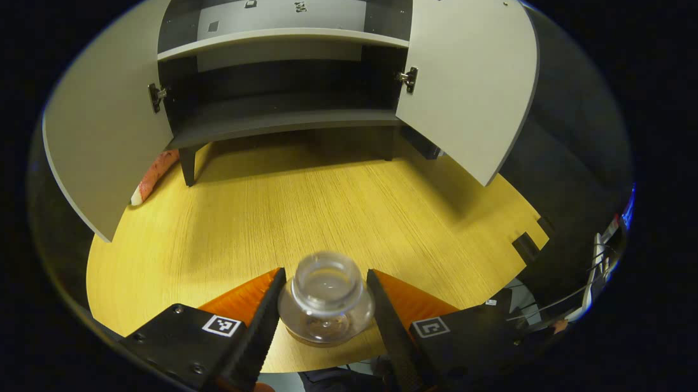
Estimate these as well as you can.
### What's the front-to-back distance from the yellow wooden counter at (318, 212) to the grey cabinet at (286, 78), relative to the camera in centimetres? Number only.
14.1

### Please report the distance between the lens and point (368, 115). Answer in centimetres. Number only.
34.0

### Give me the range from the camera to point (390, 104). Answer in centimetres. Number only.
38.2

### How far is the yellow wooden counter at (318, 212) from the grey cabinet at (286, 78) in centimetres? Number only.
42.8

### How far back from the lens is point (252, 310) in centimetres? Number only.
8.2

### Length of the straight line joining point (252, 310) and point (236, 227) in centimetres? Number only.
21.3

